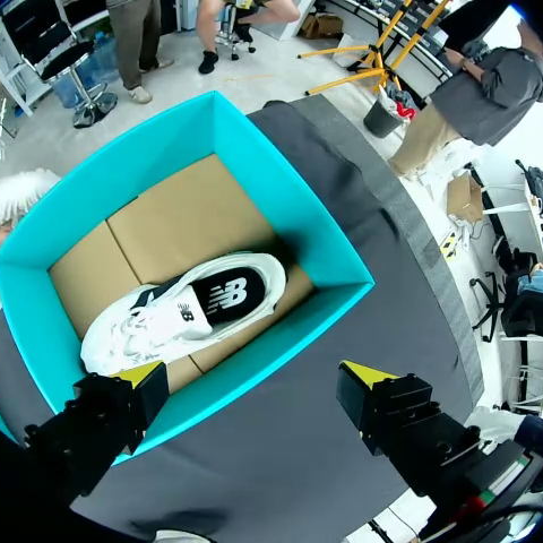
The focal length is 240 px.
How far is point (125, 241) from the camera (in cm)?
31.9
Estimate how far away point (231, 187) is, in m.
0.352
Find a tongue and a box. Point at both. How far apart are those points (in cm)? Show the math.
Tongue: pixel (180, 317), depth: about 23.1 cm
Box: pixel (112, 232), depth: about 31.7 cm
Difference across the image: about 18.2 cm
Depth difference = 31.7 - 23.1 = 8.6 cm
Distance = sqrt(difference across the image^2 + depth difference^2) = sqrt(18.2^2 + 8.6^2) = 20.1 cm
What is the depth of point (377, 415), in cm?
6.5
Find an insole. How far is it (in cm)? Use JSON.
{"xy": [230, 293], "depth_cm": 29.1}
